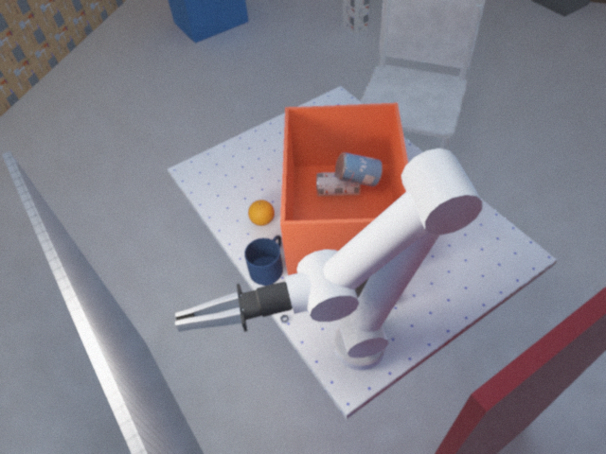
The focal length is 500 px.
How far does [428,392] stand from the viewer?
1.903 m

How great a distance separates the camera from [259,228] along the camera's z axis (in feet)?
4.493

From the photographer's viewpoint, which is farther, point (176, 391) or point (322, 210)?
point (176, 391)

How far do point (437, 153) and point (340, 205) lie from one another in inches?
25.94

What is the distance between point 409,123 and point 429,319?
3.931 ft

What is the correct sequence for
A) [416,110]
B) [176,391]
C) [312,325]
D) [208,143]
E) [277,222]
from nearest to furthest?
[312,325]
[277,222]
[176,391]
[416,110]
[208,143]

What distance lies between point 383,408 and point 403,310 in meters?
0.838

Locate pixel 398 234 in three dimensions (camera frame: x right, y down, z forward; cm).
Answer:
(14.8, 1.1, 77.5)

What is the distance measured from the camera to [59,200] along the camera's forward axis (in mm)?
2619

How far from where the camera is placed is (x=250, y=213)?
1335mm

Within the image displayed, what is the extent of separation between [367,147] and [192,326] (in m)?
0.794

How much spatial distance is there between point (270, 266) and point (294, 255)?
0.206 feet

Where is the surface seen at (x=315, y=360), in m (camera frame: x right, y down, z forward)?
(0.029, 0.303, 1.128)

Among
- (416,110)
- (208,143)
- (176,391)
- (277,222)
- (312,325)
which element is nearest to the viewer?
(312,325)

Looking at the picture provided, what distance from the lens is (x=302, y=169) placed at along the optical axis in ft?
4.901

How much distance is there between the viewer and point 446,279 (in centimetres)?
123.9

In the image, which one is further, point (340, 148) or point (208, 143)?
point (208, 143)

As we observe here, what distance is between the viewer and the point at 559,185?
2.496m

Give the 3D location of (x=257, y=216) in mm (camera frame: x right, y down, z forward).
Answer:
(-122, -29, 1325)

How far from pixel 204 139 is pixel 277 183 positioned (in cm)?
151.1

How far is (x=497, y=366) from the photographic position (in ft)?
6.395

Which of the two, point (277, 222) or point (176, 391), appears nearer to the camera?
point (277, 222)

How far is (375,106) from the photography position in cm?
132.3
